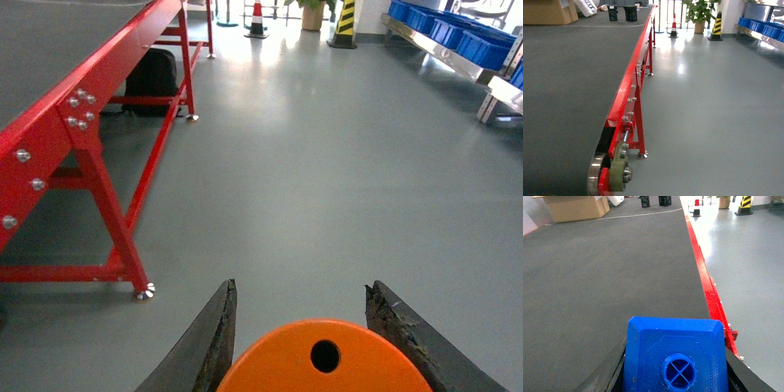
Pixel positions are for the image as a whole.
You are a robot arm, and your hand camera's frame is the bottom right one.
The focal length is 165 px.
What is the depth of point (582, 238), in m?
1.056
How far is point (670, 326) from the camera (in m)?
0.070
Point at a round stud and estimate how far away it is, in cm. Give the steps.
Position in the image: (677, 357)
Edge pixels: (661, 372), (695, 372)
Size in the image = 695 - 661 = 34 px
Physical size ≈ 1.3 cm
Distance from the camera = focal length × physical size / size in the image = 165 × 1.3 / 34 = 6.3 cm
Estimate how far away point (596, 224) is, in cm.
127.5
